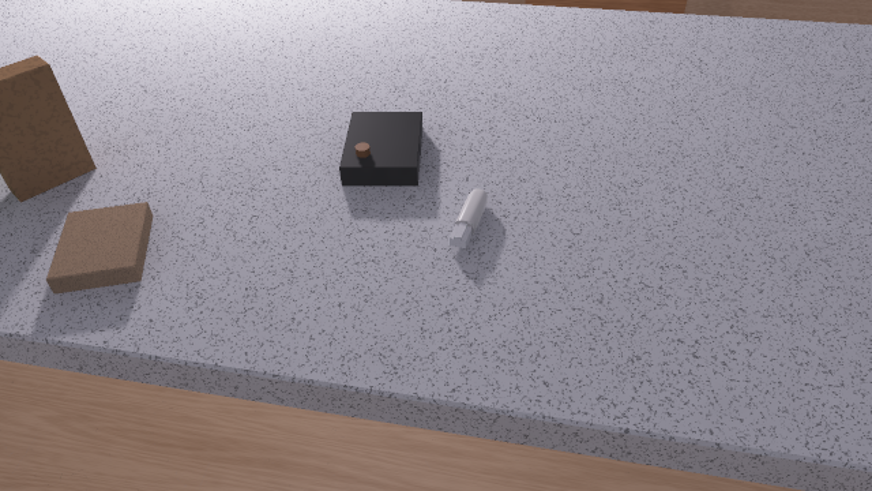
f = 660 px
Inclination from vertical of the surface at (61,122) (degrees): 0
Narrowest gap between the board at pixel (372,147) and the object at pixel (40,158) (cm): 19.5
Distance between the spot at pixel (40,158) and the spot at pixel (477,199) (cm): 32.0
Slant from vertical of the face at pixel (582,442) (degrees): 0
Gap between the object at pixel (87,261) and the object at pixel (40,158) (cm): 5.7
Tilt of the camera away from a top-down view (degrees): 47
